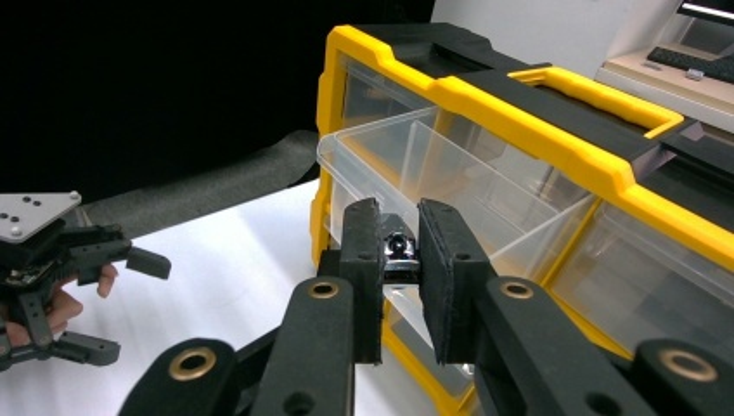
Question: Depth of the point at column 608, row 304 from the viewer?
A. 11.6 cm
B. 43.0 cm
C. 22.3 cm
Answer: C. 22.3 cm

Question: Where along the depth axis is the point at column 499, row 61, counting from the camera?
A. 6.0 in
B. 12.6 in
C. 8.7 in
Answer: B. 12.6 in

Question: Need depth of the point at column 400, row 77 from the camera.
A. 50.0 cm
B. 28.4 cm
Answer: B. 28.4 cm

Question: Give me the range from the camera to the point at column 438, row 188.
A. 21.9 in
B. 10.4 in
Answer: B. 10.4 in

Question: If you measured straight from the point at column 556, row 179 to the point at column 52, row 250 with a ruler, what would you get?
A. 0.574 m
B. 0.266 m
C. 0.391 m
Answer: C. 0.391 m

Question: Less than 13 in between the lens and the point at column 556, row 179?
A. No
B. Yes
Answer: B. Yes

